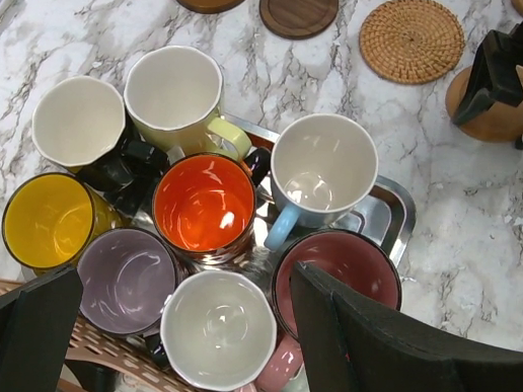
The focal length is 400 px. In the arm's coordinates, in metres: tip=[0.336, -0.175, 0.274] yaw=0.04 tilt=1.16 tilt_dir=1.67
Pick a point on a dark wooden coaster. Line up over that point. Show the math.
Dark wooden coaster: pixel (299, 4)
Where the gripper would land: (232, 312)
Error right in the image ≈ 0.090 m
Error up in the image ≈ 0.344 m
Image right, in the arm's axes = (cos(yaw), sin(yaw)) = (cos(0.04), sin(0.04)) = (0.999, 0.040)
Image up, in the arm's axes = (-sin(yaw), cos(yaw)) = (-0.040, 0.999)
Move = error right × image right + error up × image up = 0.090 × (0.999, 0.040) + 0.344 × (-0.040, 0.999) = (0.076, 0.347) m
New position = tip + move = (0.336, -0.175) + (0.076, 0.347) = (0.412, 0.172) m
Distance to move = √(0.076² + 0.347²) = 0.355 m
Lined up to begin with (within 0.02 m)? 0.355 ≥ 0.02, so no
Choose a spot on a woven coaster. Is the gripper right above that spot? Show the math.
Woven coaster: pixel (413, 43)
Where the gripper would land: (232, 312)
Error right in the image ≈ 0.205 m
Error up in the image ≈ 0.280 m
Image right, in the arm's axes = (cos(yaw), sin(yaw)) = (cos(0.04), sin(0.04)) = (0.999, 0.040)
Image up, in the arm's axes = (-sin(yaw), cos(yaw)) = (-0.040, 0.999)
Move = error right × image right + error up × image up = 0.205 × (0.999, 0.040) + 0.280 × (-0.040, 0.999) = (0.194, 0.288) m
New position = tip + move = (0.336, -0.175) + (0.194, 0.288) = (0.530, 0.113) m
Distance to move = √(0.194² + 0.288²) = 0.347 m
Lined up (within 0.02 m)? 0.347 ≥ 0.02, so no
